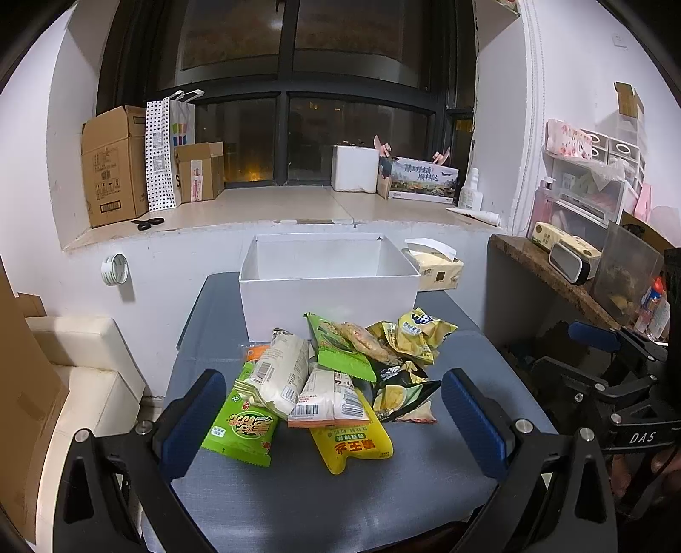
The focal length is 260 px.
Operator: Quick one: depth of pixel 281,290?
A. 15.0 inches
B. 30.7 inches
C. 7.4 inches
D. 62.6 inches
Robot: A
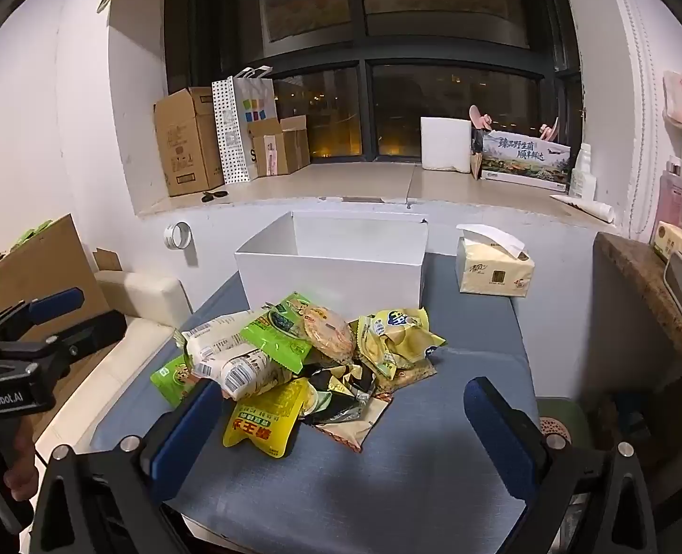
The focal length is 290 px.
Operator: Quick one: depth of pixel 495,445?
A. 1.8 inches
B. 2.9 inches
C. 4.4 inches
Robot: B
